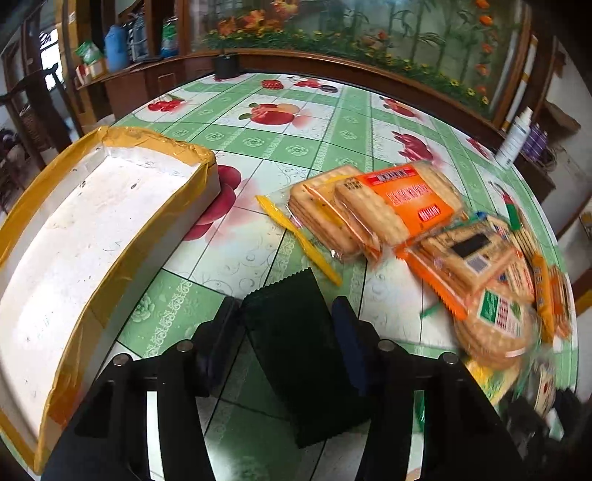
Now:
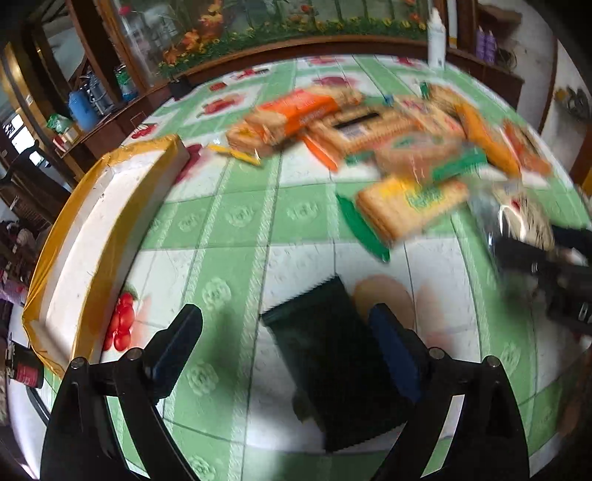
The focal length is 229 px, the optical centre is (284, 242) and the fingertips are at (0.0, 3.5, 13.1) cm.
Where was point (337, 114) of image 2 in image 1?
[447, 228]
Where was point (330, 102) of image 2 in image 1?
[451, 215]
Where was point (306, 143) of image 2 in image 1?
[410, 263]
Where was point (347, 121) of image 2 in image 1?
[461, 242]
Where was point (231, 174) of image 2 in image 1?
[286, 272]
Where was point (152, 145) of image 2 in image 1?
[169, 146]
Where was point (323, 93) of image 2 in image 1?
[443, 196]
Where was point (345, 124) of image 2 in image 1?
[461, 245]
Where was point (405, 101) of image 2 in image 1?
[496, 225]
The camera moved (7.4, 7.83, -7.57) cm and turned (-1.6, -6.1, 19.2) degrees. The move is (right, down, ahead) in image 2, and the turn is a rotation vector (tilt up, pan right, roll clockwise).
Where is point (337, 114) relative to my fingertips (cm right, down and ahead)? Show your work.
In image 1: (447, 228)
Lens distortion: too large to triangulate
Depth ≈ 20.4 cm
Right of the camera ≈ 5.4 cm
Down from the camera ≈ -13.2 cm
Offset = (right, down, depth) − fingertips = (5.4, -13.2, 20.4) − (0.0, 3.5, 13.1) = (5.4, -16.7, 7.3) cm
If I closed now, would that point be between the fingertips? no
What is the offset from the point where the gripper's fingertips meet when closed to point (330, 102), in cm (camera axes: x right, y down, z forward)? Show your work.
In image 1: (451, 215)
Lens distortion: too large to triangulate
Depth ≈ 19.6 cm
Right of the camera ≈ 4.7 cm
Down from the camera ≈ -14.2 cm
Offset = (right, down, depth) − fingertips = (4.7, -14.2, 19.6) − (0.0, 3.5, 13.1) = (4.7, -17.7, 6.5) cm
If I closed now, would that point be between the fingertips? no
